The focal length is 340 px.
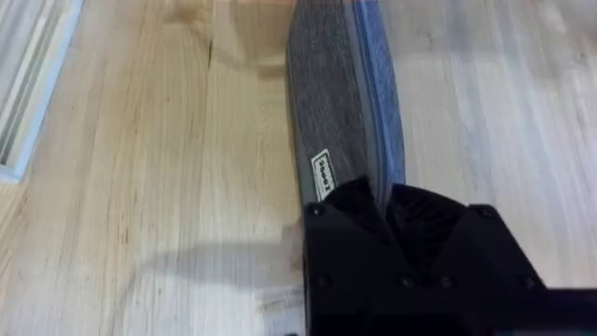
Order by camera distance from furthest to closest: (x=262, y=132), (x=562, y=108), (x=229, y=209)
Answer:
(x=562, y=108) > (x=262, y=132) > (x=229, y=209)

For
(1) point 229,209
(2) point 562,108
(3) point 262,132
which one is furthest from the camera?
(2) point 562,108

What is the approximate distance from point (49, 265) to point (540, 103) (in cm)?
44.4

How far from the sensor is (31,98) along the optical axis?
0.946 ft

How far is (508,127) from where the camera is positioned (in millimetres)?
311

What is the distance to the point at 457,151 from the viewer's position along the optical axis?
0.990 ft

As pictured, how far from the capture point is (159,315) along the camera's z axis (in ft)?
0.829

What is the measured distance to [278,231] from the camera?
274mm

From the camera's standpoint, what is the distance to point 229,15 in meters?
0.333

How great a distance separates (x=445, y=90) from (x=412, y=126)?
2.03 inches

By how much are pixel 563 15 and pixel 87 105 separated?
1.560 ft

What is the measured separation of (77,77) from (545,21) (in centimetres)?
45.9

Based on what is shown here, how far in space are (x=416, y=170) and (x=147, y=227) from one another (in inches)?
9.00

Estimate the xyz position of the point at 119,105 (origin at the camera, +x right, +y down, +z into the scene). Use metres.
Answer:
(-0.155, -0.058, 0.300)

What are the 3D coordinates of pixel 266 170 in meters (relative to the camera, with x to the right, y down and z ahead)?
(-0.025, -0.001, 0.289)

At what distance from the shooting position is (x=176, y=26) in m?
0.327

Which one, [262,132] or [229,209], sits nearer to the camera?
[229,209]

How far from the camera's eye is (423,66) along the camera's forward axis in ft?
1.069

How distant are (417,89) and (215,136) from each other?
192mm

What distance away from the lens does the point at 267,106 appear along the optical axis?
1.006 feet

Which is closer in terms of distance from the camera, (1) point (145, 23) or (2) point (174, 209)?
(2) point (174, 209)

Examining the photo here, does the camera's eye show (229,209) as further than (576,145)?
No

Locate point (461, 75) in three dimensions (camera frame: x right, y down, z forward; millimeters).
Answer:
(158, -92, 325)
